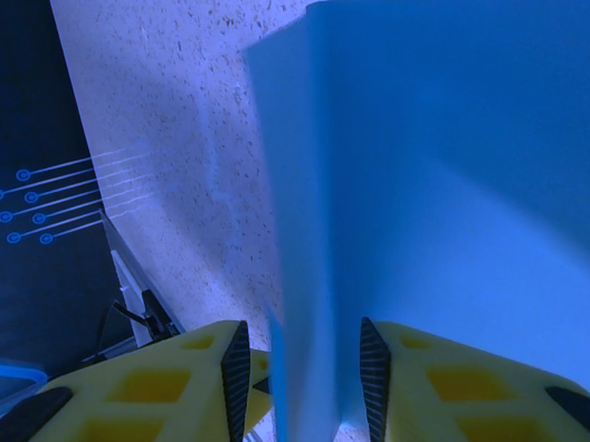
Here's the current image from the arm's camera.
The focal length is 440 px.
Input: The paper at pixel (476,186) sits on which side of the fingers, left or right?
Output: Right.
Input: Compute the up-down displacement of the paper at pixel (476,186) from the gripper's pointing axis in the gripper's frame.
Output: Up by 0.8 inches.
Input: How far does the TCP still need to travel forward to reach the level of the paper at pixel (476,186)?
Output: Approximately 1.2 inches.
